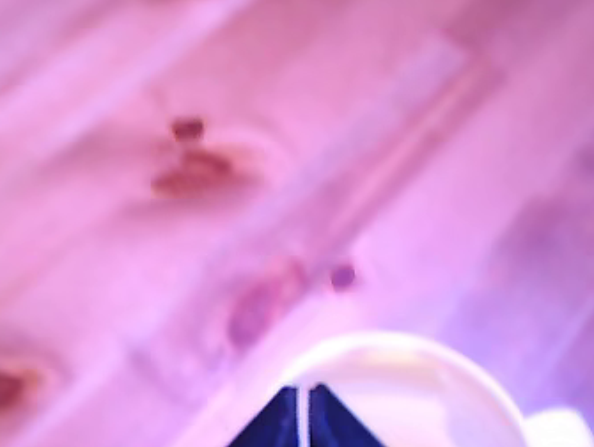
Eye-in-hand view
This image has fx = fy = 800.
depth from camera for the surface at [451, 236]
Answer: around 361 mm
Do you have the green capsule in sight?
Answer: no
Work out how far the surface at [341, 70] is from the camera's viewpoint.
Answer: around 414 mm
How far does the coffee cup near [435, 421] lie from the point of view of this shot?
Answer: around 262 mm
